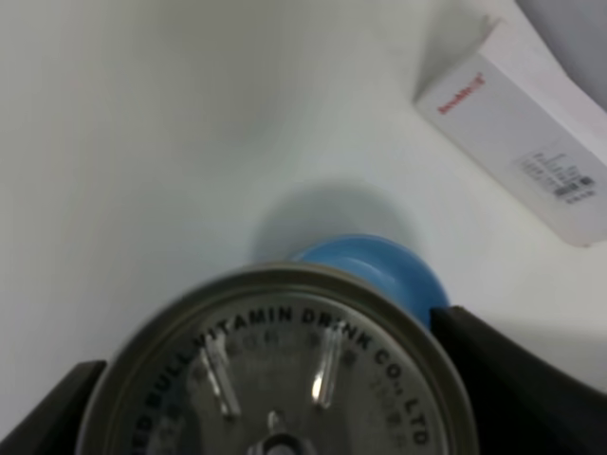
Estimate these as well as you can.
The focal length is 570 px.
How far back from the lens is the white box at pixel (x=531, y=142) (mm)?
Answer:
351 millimetres
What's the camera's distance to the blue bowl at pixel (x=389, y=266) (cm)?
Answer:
36 centimetres
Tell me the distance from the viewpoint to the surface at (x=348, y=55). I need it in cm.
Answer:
39 centimetres
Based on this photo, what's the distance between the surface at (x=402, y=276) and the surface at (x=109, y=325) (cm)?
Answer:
18 centimetres
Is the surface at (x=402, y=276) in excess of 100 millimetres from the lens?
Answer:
Yes
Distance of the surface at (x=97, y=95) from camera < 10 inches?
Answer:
No
